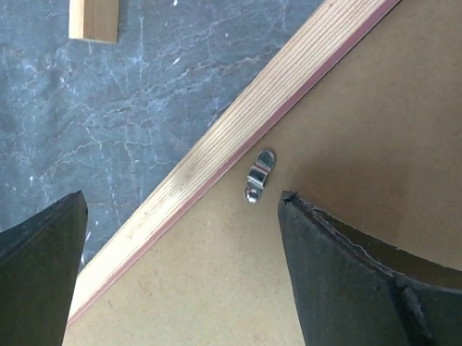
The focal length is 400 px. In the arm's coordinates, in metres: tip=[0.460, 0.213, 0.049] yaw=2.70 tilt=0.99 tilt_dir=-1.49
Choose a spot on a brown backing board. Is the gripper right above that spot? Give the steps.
Brown backing board: at (426, 142)
Going straight down, the gripper lands at: (224, 190)
Gap right in the picture ~ 0.075 m
Gap up in the picture ~ 0.022 m
Picture right, in the arm's axes = (cos(yaw), sin(yaw)) = (cos(2.70), sin(2.70)) = (-0.904, 0.427)
Picture up, in the arm's axes = (-sin(yaw), cos(yaw)) = (-0.427, -0.904)
Move = gap right * picture right + gap up * picture up = 0.075 * (-0.904, 0.427) + 0.022 * (-0.427, -0.904) = (-0.077, 0.012) m
Target = tip + move = (0.460, 0.213) + (-0.077, 0.012) = (0.383, 0.225) m
Length of the move = sqrt((-0.077)**2 + 0.012**2) = 0.078 m
Lined up (within 0.02 m)? 0.078 >= 0.02, so no
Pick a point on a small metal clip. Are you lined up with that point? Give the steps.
Small metal clip: at (262, 166)
Going straight down, the gripper lands at: (224, 190)
Gap right in the picture ~ 0.019 m
Gap up in the picture ~ 0.012 m
Picture right, in the arm's axes = (cos(yaw), sin(yaw)) = (cos(2.70), sin(2.70)) = (-0.904, 0.427)
Picture up, in the arm's axes = (-sin(yaw), cos(yaw)) = (-0.427, -0.904)
Move = gap right * picture right + gap up * picture up = 0.019 * (-0.904, 0.427) + 0.012 * (-0.427, -0.904) = (-0.022, -0.003) m
Target = tip + move = (0.460, 0.213) + (-0.022, -0.003) = (0.438, 0.210) m
Length of the move = sqrt((-0.022)**2 + (-0.003)**2) = 0.022 m
Lined up (within 0.02 m)? 0.022 >= 0.02, so no
